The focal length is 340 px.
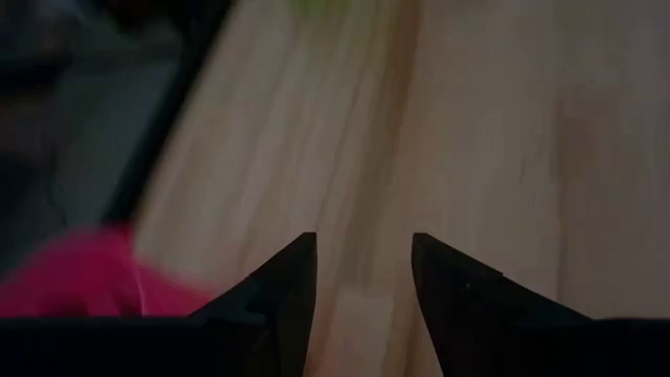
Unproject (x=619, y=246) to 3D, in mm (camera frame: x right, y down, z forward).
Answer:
(163, 32, 194)

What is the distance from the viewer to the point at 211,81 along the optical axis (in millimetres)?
406

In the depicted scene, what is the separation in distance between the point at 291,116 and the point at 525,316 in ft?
0.984

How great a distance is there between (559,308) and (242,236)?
266 mm

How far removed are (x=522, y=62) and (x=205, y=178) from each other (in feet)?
0.993

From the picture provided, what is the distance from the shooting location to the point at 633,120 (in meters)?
0.218

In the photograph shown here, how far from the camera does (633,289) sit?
18.4cm

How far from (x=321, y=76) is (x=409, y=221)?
17.9 cm

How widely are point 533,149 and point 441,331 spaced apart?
196mm

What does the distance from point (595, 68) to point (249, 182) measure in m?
0.289

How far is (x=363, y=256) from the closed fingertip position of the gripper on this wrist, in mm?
142

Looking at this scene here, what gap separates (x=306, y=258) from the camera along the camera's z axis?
0.085 metres

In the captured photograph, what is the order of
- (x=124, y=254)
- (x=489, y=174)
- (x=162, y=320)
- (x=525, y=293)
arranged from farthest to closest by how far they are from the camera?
(x=489, y=174) > (x=124, y=254) > (x=525, y=293) > (x=162, y=320)

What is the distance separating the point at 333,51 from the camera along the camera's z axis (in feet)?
1.140

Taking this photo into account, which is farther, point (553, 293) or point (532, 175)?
point (532, 175)

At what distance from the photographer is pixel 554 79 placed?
0.816ft

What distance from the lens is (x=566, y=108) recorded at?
23.7cm

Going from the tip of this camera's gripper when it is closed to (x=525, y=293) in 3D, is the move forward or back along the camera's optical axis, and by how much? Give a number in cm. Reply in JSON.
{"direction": "back", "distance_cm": 4.2}

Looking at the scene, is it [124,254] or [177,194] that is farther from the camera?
[177,194]

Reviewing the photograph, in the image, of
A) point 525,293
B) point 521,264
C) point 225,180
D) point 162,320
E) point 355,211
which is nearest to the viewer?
point 162,320

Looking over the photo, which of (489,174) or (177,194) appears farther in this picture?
(177,194)

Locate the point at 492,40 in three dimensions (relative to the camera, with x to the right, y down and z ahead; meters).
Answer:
(0.131, -0.127, 0.283)

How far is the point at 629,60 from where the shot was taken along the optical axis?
23.4 centimetres

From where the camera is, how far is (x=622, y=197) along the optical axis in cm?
20.3

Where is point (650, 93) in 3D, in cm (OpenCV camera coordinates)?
(20.6, -6.4, 22.1)

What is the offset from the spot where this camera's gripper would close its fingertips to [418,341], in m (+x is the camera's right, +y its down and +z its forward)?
(0.041, 0.076, 0.103)

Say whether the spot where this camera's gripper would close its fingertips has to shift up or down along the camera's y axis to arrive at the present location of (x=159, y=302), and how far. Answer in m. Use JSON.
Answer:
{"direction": "down", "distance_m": 0.035}
